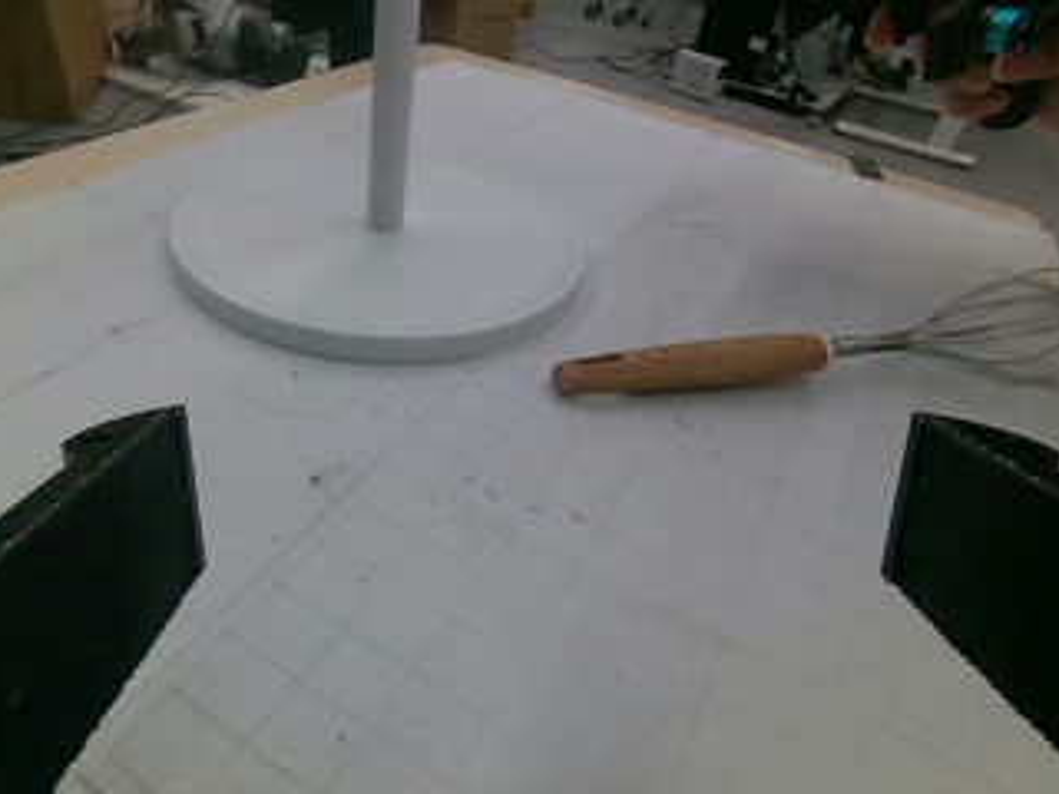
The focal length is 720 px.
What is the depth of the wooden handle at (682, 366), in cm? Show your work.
Physical size ~ 12.1 cm
Edge pixels: (554, 380), (827, 352)
Size in pixels = sqrt((827 - 554)**2 + (380 - 352)**2) = 274 px
Depth = focal length * physical size / size in pixels = 720 * 12.1 / 274 = 31.8 cm
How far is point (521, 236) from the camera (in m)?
0.382
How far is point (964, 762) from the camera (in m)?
0.192
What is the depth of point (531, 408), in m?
0.290
